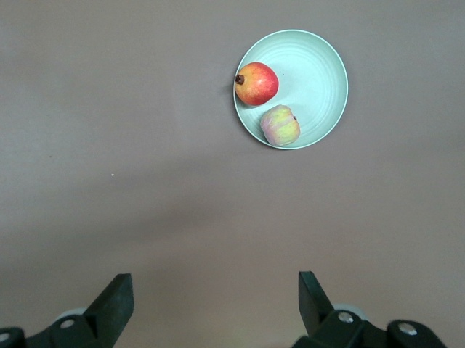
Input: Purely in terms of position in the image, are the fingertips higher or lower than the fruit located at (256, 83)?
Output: In the image, the fingertips appear lower than the fruit located at (256, 83).
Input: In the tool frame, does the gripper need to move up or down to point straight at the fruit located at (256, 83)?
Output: For pointing at the fruit located at (256, 83), the required vertical shift in the end effector's frame is up.
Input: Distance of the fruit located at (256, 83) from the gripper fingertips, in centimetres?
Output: The distance from the fingertips to the fruit located at (256, 83) is 39 cm.
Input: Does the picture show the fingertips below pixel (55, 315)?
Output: No.
